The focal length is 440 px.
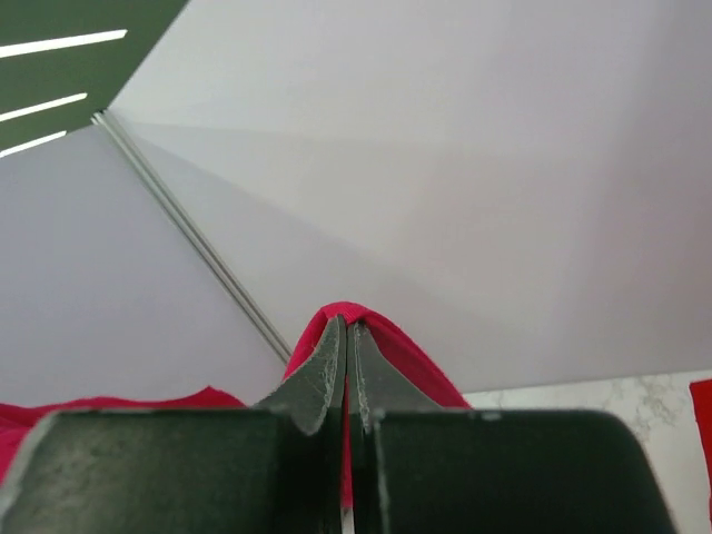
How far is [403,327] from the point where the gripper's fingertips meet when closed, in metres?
0.797

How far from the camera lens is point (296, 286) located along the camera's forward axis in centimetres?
100.8

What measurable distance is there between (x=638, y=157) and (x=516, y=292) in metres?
0.284

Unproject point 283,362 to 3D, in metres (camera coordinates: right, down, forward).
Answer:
(-0.190, 0.252, 1.165)

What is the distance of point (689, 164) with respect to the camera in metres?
0.542

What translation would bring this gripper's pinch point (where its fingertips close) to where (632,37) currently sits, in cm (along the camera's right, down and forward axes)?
(32.2, -28.6, 34.6)

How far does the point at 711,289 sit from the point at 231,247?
2.972 feet

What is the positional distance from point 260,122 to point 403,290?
16.47 inches

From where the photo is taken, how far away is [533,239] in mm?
690

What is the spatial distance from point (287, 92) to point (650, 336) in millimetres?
718

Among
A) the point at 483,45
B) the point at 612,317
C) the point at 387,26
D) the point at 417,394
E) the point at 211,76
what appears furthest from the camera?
the point at 211,76

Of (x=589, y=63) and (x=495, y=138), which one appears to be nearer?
(x=589, y=63)

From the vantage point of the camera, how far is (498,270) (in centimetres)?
75.1

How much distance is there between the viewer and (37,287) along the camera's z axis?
31.64 inches

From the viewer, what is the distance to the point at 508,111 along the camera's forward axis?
599 millimetres

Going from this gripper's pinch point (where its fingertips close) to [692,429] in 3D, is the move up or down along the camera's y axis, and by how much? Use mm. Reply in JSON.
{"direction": "down", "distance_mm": 213}

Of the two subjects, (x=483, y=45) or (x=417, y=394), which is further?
(x=483, y=45)

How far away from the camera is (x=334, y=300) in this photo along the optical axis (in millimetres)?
980

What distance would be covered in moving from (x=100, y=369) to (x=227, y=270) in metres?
0.356

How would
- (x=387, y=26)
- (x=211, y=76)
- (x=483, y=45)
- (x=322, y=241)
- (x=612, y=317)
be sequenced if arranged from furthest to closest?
1. (x=322, y=241)
2. (x=211, y=76)
3. (x=612, y=317)
4. (x=387, y=26)
5. (x=483, y=45)

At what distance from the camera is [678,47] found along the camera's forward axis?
1.587ft

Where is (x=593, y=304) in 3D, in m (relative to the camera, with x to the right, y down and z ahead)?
(0.393, 0.059, 0.709)

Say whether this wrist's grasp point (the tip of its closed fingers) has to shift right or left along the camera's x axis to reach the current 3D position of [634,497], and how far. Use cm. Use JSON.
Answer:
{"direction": "right", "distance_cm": 2.1}

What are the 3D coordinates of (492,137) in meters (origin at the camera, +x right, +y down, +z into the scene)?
(0.201, -0.190, 0.629)

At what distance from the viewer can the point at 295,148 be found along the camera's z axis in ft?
2.596

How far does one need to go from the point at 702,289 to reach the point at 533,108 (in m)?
0.362

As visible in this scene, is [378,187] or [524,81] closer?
[524,81]
